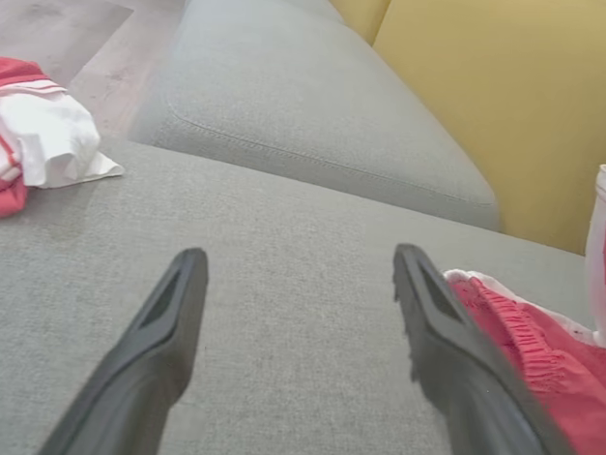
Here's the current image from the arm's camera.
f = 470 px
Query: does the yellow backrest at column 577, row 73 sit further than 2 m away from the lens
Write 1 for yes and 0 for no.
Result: 0
